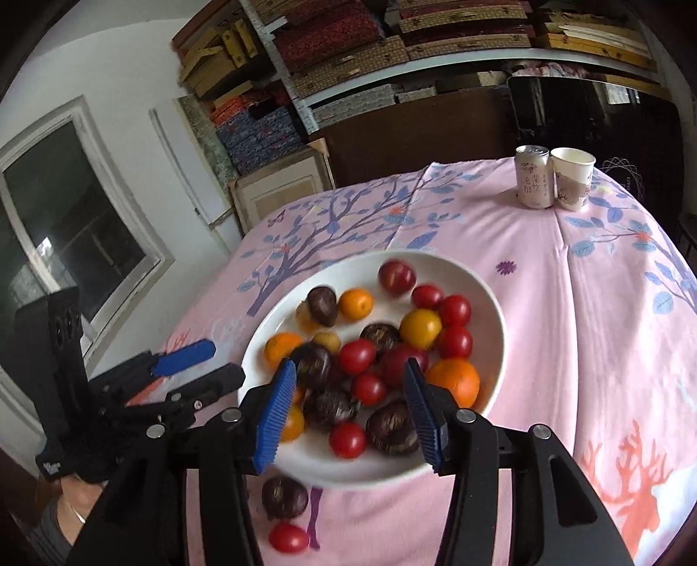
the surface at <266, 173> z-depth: 128 cm.
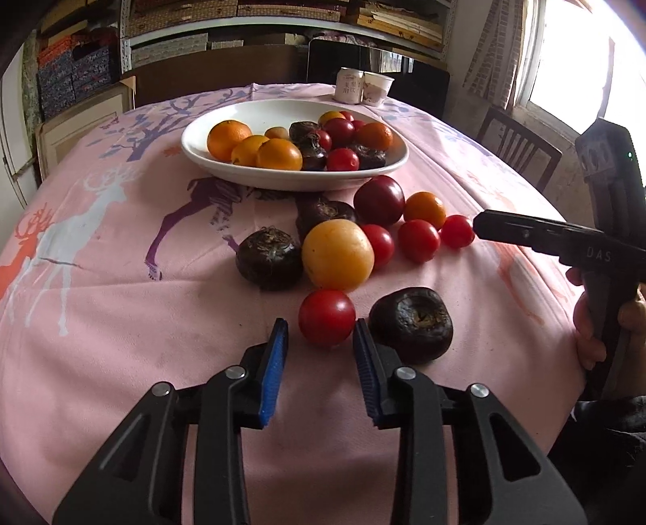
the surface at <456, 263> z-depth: 18 cm.
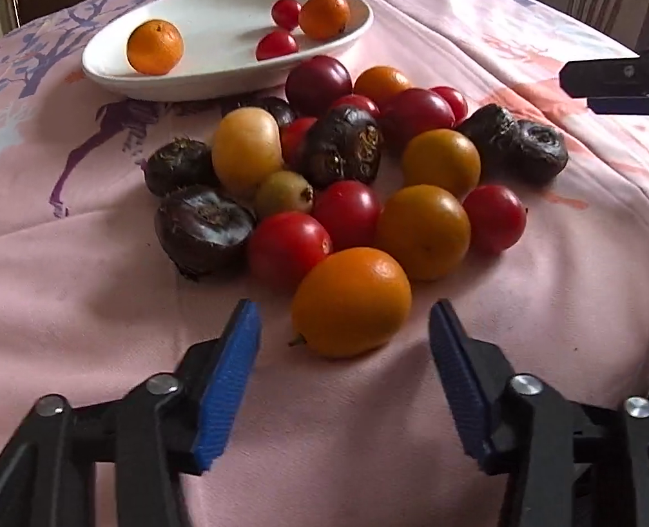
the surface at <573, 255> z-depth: 15 cm.
